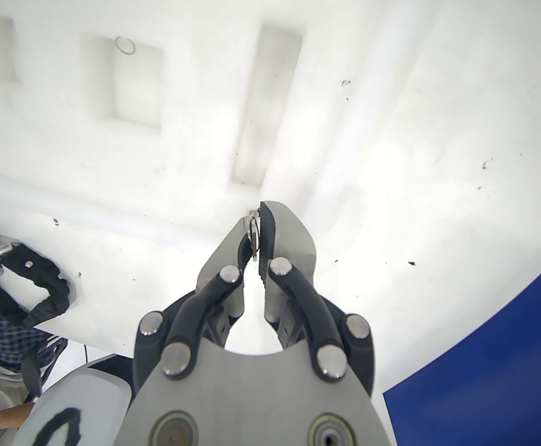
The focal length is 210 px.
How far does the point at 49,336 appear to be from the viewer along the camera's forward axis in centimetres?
56.2

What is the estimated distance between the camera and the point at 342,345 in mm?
66

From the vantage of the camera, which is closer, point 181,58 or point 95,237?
point 181,58

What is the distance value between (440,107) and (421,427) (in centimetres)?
49.6

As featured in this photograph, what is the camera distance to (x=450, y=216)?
18.6 cm

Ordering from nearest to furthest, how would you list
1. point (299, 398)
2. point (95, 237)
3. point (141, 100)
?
point (299, 398) < point (141, 100) < point (95, 237)

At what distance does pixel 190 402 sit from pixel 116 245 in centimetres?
23.0

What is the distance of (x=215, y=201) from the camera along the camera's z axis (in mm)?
169

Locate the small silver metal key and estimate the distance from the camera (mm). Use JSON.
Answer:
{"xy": [252, 239], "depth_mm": 112}

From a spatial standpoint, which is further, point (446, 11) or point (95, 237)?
point (95, 237)

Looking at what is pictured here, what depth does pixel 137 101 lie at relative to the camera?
0.130 m

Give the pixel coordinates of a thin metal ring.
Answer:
(125,44)

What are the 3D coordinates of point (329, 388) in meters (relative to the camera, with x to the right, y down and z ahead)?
(0.016, 0.046, 0.057)

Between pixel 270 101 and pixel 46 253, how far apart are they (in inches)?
12.75

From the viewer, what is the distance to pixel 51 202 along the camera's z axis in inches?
7.65

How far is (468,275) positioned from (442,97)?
7.76 inches

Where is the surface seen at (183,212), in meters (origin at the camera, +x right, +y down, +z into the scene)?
(-0.079, -0.010, 0.181)

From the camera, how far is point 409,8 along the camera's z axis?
0.334 feet

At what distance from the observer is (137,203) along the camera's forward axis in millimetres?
182
